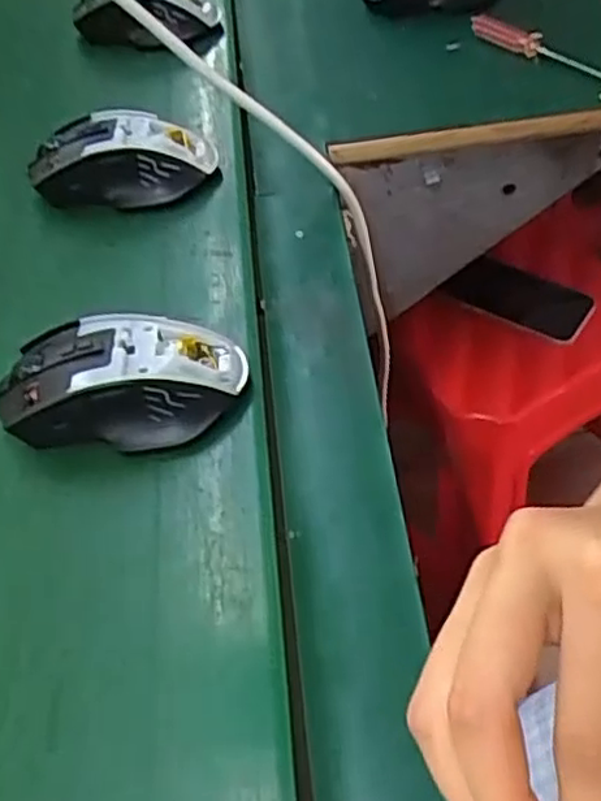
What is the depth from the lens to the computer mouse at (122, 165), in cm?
50.7
